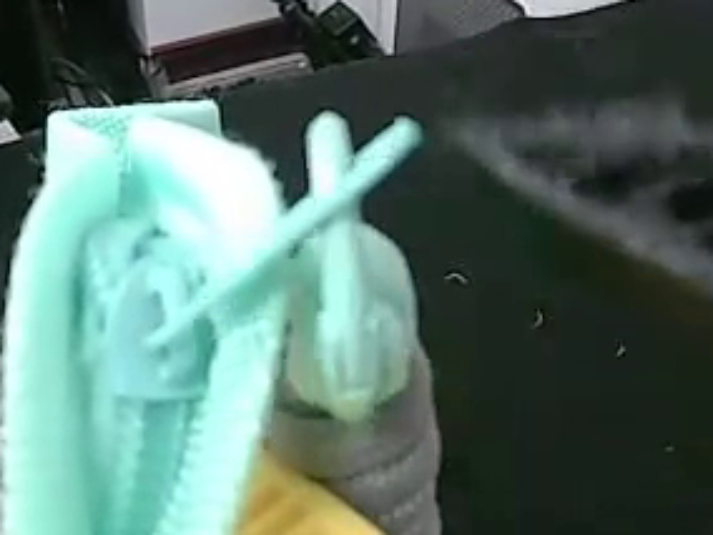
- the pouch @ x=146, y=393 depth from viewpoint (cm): 9.1
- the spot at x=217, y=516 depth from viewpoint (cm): 9.0
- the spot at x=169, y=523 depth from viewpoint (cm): 9.1
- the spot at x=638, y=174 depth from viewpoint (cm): 7.9
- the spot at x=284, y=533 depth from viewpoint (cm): 10.1
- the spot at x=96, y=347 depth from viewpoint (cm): 9.2
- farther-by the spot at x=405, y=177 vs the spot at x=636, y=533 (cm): 12.3
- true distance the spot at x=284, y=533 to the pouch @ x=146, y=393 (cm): 1.9
